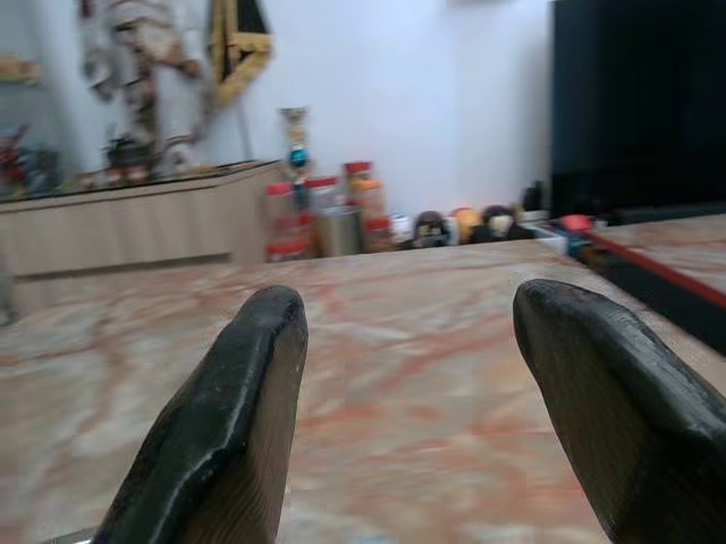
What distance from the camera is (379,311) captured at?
1.909 ft

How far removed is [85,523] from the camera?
29.1cm

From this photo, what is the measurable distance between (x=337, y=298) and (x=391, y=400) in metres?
0.29

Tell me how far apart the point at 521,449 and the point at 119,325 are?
57.4 cm

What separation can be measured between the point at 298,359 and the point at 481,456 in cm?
25.9

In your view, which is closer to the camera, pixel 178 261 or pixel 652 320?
pixel 652 320

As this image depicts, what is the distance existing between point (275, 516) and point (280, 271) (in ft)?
2.57

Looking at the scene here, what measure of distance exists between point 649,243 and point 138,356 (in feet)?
2.68

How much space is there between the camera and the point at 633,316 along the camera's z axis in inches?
2.93

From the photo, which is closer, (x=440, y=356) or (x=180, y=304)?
(x=440, y=356)

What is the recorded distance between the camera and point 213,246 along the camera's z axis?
101.0cm

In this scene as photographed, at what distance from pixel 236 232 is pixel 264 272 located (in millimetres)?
253

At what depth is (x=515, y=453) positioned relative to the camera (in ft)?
1.01

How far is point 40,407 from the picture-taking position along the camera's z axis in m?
0.44

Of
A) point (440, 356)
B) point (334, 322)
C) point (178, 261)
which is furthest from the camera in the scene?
point (178, 261)

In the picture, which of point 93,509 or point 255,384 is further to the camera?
point 93,509

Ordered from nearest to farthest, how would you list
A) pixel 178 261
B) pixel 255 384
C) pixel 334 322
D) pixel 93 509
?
pixel 255 384
pixel 93 509
pixel 334 322
pixel 178 261

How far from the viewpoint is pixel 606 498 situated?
0.07m

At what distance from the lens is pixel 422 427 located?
34.6cm

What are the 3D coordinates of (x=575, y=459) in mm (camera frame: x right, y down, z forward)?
(38, 33, 81)

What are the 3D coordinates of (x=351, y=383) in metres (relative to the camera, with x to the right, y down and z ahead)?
(-0.009, 0.102, 0.419)

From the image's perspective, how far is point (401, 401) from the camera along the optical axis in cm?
38.3

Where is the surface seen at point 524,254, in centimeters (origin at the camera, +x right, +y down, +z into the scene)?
(28.7, -3.1, 80.3)
